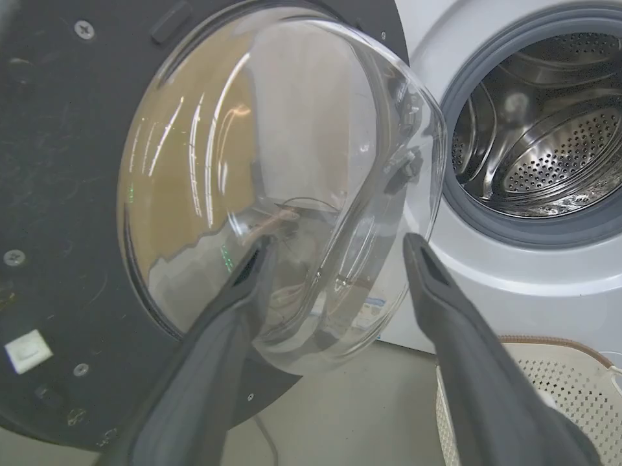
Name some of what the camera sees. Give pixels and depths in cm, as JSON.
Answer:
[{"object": "bowl", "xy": [271, 181], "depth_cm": 22.3}]

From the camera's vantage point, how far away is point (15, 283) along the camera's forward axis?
6.45 inches

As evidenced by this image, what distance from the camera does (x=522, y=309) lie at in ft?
1.749

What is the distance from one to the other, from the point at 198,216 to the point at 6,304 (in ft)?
0.325

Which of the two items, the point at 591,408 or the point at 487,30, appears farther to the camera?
the point at 591,408

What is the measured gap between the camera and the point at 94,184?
17.7 centimetres

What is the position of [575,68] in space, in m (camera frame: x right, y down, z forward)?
(0.591, -0.372, 0.626)

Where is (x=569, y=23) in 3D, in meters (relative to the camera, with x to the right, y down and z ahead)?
(0.319, -0.261, 0.342)

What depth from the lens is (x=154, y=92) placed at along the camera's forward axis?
183 mm

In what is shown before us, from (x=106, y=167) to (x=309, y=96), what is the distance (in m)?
0.129

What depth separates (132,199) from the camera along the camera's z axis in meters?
0.192

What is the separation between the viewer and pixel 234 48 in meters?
0.201

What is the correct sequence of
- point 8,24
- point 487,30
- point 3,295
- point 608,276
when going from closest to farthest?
point 8,24 < point 3,295 < point 487,30 < point 608,276

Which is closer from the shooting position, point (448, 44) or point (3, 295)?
point (3, 295)

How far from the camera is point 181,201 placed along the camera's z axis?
20.0 cm

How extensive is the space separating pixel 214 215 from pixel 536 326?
602 mm

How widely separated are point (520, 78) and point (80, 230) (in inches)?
34.42

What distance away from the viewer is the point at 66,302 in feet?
0.603
